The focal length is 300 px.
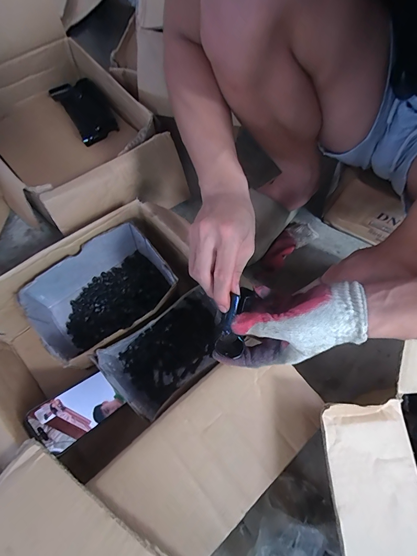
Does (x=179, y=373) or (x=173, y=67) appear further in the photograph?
(x=179, y=373)

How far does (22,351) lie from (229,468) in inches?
15.35

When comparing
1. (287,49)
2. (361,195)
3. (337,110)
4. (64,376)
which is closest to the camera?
(287,49)

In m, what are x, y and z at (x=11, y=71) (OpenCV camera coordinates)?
(-0.425, -0.446, 0.640)

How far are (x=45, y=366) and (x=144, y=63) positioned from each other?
578mm

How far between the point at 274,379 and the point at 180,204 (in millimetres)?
413

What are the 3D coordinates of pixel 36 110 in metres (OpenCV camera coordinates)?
(-0.404, -0.395, 0.696)

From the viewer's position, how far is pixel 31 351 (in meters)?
0.505

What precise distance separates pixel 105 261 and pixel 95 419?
26.0 cm

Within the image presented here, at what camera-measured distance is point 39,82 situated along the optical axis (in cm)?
68.1

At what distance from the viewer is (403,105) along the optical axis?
0.391 meters

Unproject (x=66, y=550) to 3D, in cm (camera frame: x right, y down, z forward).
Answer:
(-13.8, 26.4, 28.7)

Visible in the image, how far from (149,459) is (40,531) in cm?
11.7

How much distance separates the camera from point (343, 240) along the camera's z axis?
62.9 cm

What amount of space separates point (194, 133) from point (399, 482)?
1.540 feet

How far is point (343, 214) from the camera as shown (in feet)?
1.963

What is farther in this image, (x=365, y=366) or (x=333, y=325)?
(x=365, y=366)

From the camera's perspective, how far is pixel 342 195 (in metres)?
0.567

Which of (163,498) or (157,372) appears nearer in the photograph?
(163,498)

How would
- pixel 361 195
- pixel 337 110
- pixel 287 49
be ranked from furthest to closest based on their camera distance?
1. pixel 361 195
2. pixel 337 110
3. pixel 287 49

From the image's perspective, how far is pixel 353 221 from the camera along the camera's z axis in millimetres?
601

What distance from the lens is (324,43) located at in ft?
0.921

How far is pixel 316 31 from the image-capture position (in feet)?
0.883
